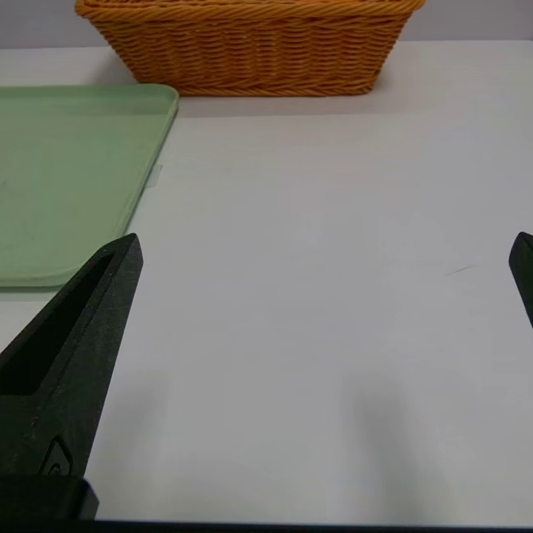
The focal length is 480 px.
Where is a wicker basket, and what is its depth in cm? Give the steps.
Location: (208, 47)
Endpoints: (112, 48), (391, 48)
Span in pixels = 391 − 112 = 279 px
True span ≈ 24.2 cm
Depth = focal length × true span ÷ span in pixels = 480 × 24.2 ÷ 279 = 41.6 cm
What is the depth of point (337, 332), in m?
0.238
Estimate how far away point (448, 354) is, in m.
0.225
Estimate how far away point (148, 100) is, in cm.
44.4
